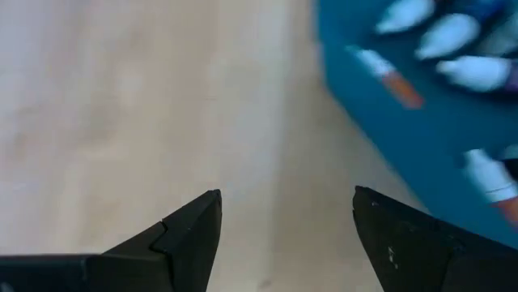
Which piece, right or left, would the tiny white-capped bottle at (407, 12) land in if the picture were sliced top to bottom at a point between the tiny white-capped bottle at (407, 12) and the small bottle at (486, 74)?
A) right
B) left
B) left
If the photo is revealed on screen with a downward wipe, which of the small bottle at (486, 74) or the tiny white-capped bottle at (407, 12) shows up first?
A) the tiny white-capped bottle
B) the small bottle
A) the tiny white-capped bottle
Seen from the camera, which direction should I sweep my arm to get from the tiny white-capped bottle at (407, 12) over to the small bottle at (486, 74): right or left?
A) left
B) right
B) right
